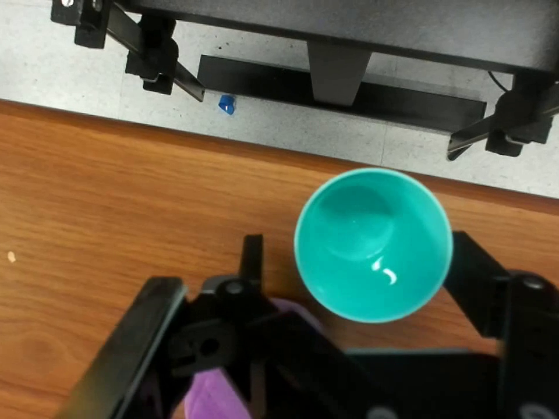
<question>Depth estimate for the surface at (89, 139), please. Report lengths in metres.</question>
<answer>0.222 m.</answer>
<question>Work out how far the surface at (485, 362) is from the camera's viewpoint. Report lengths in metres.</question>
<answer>0.094 m.</answer>
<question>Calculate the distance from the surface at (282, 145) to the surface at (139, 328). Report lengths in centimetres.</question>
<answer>88.4 cm.</answer>
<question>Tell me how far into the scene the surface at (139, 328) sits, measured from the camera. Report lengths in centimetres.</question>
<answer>10.1 cm.</answer>
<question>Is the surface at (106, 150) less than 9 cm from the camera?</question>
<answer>No.</answer>
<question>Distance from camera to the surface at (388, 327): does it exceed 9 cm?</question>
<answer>Yes.</answer>
